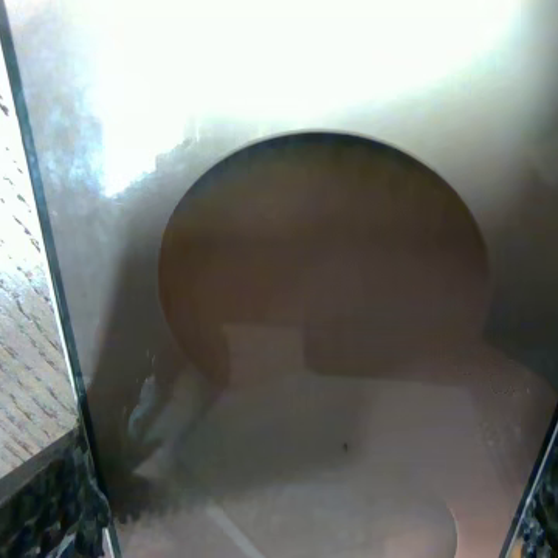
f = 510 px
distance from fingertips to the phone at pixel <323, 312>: 1.3 inches.
